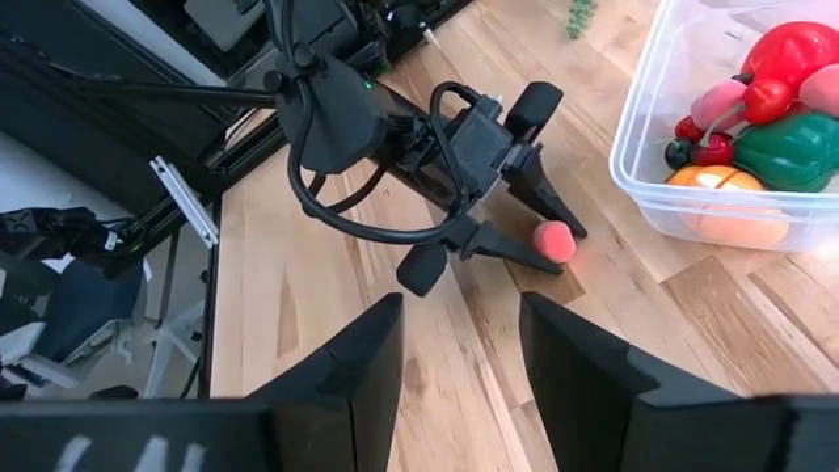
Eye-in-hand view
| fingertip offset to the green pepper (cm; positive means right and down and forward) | (+19.8, -1.6, +15.2) |
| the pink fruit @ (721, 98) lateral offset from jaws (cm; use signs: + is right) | +18.0 |
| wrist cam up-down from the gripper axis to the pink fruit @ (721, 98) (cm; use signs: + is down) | -4.3 |
